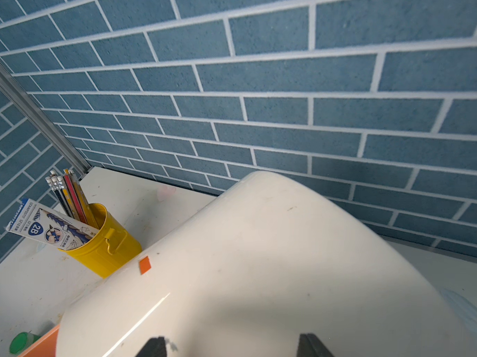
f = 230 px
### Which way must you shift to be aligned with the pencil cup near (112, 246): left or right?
Looks like left.

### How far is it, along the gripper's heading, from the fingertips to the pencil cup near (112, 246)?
Looks like 10.6 in.

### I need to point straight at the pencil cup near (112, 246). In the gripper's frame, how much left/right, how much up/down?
It's 7.7 in to the left and 5.5 in down.

